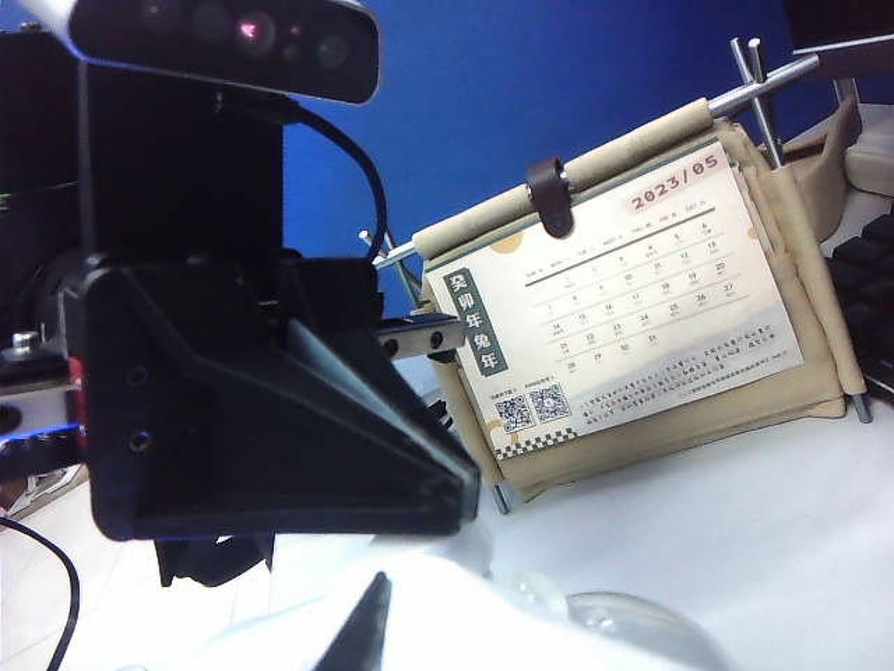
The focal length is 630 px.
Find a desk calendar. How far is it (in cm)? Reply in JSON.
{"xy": [647, 313], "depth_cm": 31.3}
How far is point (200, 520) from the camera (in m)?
0.132
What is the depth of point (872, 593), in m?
0.228
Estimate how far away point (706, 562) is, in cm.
27.3
